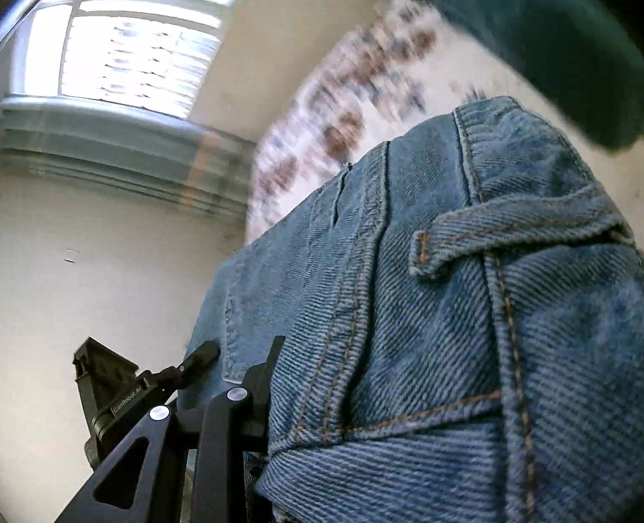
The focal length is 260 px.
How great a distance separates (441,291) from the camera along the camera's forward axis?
0.205 ft

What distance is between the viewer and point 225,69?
0.952m

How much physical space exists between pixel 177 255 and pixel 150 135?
0.903m

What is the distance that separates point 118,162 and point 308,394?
2.007m

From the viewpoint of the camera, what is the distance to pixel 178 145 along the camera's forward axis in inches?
50.20

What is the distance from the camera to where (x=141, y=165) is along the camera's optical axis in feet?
4.470

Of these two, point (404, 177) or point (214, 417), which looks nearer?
point (214, 417)

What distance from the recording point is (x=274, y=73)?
1.006 metres

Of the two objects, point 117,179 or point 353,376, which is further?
point 117,179

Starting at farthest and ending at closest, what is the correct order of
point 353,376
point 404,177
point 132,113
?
point 132,113
point 404,177
point 353,376

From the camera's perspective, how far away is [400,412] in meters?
0.047

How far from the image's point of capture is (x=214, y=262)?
1889mm

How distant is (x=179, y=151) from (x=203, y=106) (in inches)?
13.14

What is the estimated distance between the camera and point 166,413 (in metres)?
0.063

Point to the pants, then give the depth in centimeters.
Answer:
[407, 350], 5.8 centimeters

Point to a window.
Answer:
[130,66]

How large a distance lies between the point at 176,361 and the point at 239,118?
5.131ft

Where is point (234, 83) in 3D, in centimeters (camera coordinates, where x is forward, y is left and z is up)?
(103.7, 43.6, 90.8)

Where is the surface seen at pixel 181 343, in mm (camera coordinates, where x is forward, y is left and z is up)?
(1520, 956, -546)
